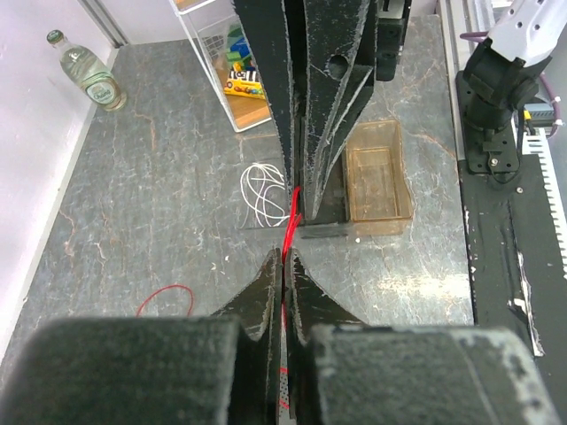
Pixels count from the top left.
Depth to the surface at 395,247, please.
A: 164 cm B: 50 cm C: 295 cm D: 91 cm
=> B
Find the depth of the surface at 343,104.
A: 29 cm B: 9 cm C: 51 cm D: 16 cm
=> D
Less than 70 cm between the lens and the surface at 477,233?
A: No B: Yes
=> B
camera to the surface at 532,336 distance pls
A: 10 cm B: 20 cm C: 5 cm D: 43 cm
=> D
